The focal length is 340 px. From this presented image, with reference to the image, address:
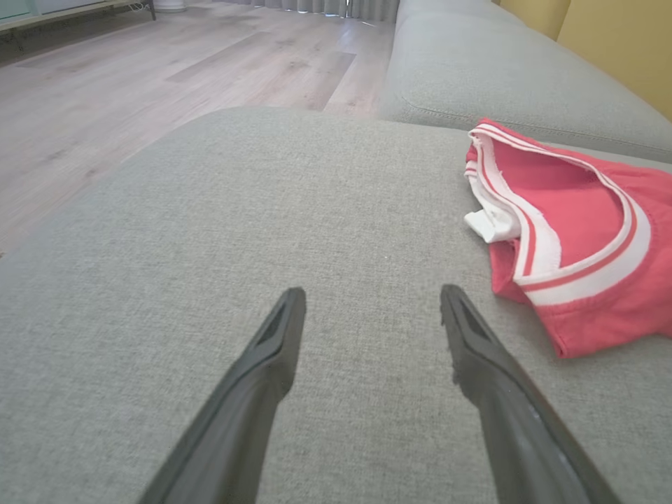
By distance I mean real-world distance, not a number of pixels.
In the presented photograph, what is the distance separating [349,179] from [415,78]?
45.5cm

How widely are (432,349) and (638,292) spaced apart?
108mm

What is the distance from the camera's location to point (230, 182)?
0.913ft

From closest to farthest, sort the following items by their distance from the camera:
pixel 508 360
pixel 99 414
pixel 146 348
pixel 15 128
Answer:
pixel 508 360 → pixel 99 414 → pixel 146 348 → pixel 15 128

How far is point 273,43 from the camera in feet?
7.398

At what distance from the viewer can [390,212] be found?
0.800 feet

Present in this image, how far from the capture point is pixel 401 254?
0.212 m

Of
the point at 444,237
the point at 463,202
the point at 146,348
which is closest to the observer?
the point at 146,348

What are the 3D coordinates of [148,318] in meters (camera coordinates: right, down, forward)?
(-0.096, 0.035, 0.182)

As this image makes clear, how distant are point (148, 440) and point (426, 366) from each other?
0.404ft

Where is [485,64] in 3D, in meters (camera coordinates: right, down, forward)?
(0.296, -0.375, 0.660)

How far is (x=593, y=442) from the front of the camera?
132 mm

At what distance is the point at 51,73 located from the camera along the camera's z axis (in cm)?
161.3

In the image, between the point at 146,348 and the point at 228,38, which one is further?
the point at 228,38

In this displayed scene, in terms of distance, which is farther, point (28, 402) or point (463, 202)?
point (463, 202)

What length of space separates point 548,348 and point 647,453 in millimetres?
59

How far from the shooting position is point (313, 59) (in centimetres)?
202.8

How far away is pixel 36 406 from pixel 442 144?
0.355 metres

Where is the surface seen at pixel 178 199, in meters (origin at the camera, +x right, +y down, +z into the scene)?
(-0.114, -0.039, 0.263)

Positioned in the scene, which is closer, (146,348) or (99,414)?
(99,414)

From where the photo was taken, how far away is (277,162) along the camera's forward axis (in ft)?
0.989

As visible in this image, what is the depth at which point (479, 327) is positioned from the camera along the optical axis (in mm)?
83

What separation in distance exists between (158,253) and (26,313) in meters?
0.071
